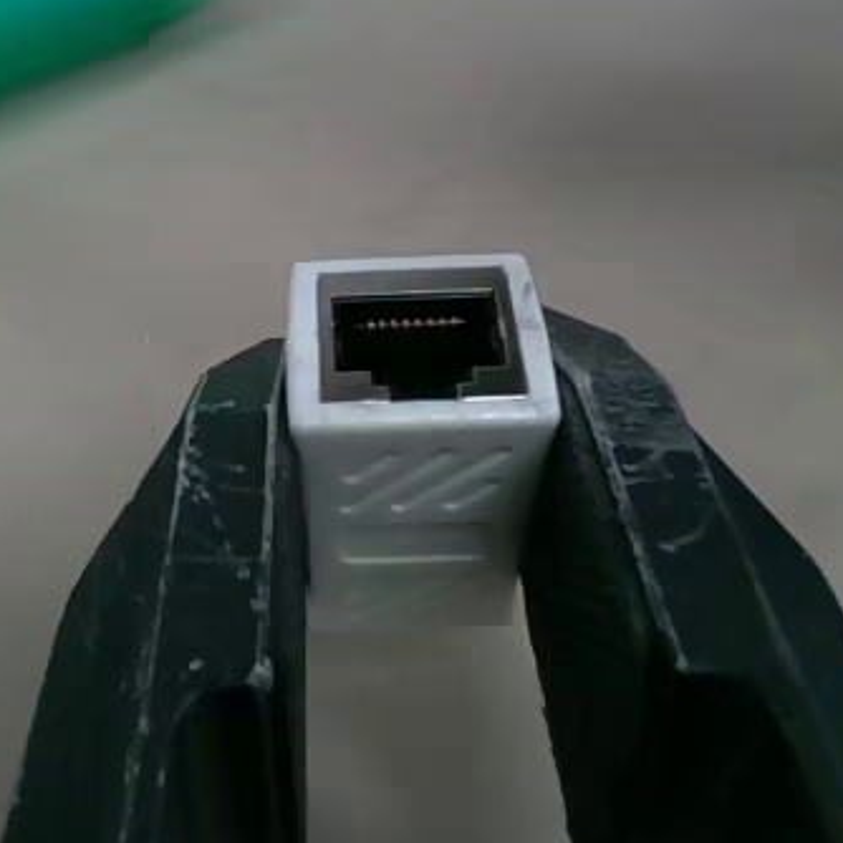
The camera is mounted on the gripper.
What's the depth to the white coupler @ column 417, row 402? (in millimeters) That's 77 mm.
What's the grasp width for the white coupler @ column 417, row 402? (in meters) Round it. It measures about 0.02 m.
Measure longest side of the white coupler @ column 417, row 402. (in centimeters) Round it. Somewhere around 3 cm.
